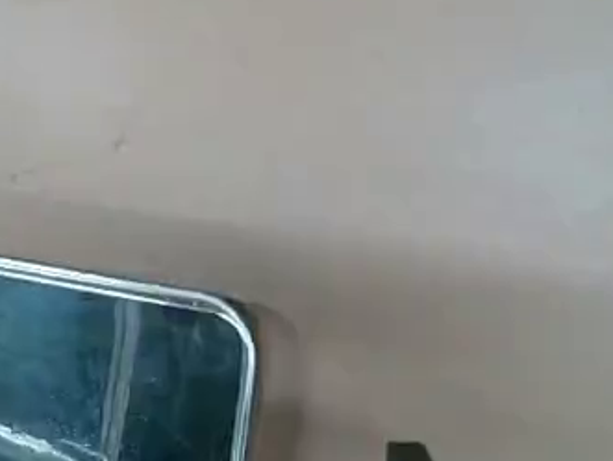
**Question:** What's nearer the camera in this picture, the point at (93, 4) or the point at (476, 71)?
**Answer:** point at (476, 71)

**Question:** Please compare the point at (119, 115) and the point at (487, 37) and say which is nearer to the camera.
**Answer:** point at (487, 37)

**Question:** Along the viewing direction, how far away is the point at (99, 163) (m)? Leave out the unit.
**Answer:** 0.364

**Question:** Tell me how far into the scene the point at (413, 434) sits, measured from the camera. In m, please. Leave out the unit.
**Answer:** 0.325

